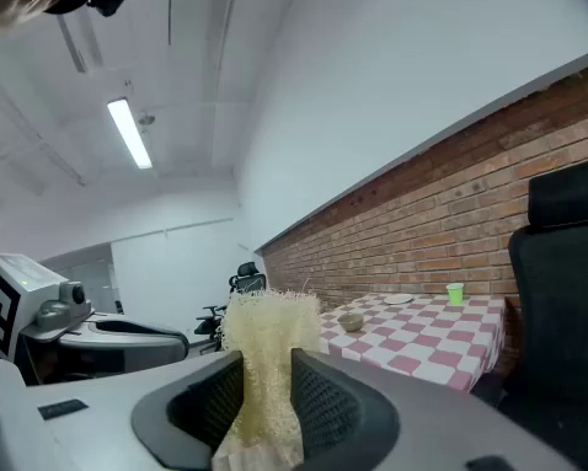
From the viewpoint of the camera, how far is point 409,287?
988mm

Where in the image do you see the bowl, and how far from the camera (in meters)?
(353,321), 0.780 meters

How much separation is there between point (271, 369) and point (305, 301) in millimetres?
50

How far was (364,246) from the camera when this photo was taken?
1273 millimetres

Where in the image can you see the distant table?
[449,354]

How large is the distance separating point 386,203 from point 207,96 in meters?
2.387

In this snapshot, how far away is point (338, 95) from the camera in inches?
40.46

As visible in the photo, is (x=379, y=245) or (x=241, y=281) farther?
(x=241, y=281)

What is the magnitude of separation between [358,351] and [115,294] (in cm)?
411.2

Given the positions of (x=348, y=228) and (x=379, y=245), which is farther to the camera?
(x=348, y=228)

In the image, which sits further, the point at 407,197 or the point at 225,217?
the point at 225,217

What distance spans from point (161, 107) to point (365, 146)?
95.52 inches

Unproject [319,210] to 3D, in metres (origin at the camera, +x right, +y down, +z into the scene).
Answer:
(0.208, -0.202, 1.549)

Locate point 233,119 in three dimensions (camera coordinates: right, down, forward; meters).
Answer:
(-0.839, -1.727, 2.478)

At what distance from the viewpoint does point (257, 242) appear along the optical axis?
2993 mm

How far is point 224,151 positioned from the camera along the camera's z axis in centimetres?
312.7

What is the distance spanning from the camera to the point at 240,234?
11.301ft

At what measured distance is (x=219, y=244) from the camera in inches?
127.39

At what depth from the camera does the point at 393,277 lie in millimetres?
1087
